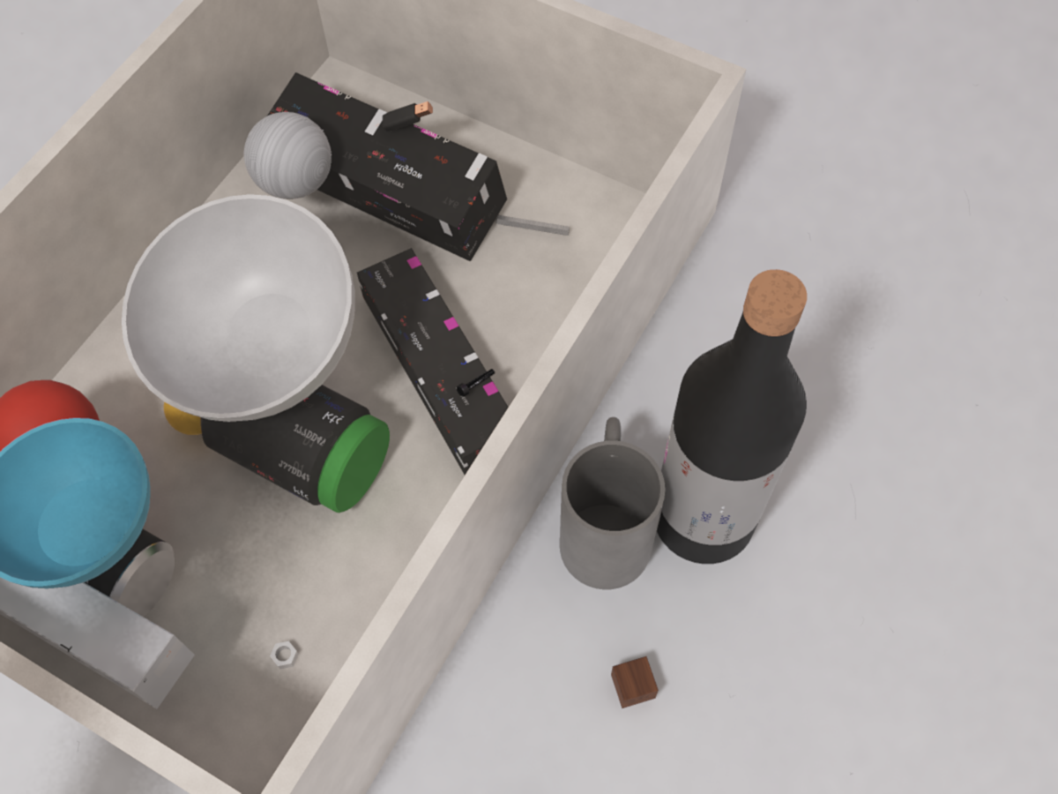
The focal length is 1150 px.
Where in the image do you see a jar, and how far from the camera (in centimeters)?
(309, 448), 79.5 centimeters

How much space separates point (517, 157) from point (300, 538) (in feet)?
1.270

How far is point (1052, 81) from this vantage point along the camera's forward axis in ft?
3.437

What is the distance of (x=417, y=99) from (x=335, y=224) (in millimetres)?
152

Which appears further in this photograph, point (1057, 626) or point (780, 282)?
point (1057, 626)

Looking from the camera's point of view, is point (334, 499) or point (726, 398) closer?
point (726, 398)

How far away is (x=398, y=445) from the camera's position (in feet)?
2.887

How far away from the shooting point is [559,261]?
37.69 inches

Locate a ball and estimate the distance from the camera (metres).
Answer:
(287,155), 0.867 metres

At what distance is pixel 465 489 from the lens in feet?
2.235

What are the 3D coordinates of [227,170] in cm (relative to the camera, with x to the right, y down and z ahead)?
(-26.1, -19.6, 100.0)

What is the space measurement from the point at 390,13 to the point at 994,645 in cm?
68.5

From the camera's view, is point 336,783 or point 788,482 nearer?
point 336,783

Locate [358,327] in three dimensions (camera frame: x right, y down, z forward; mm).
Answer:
(-138, -56, 929)

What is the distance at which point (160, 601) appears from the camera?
82.4 centimetres

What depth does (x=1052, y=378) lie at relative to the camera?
0.905 meters

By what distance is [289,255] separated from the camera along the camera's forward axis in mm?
821

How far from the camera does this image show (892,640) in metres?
0.809

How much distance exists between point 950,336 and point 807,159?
20.4cm
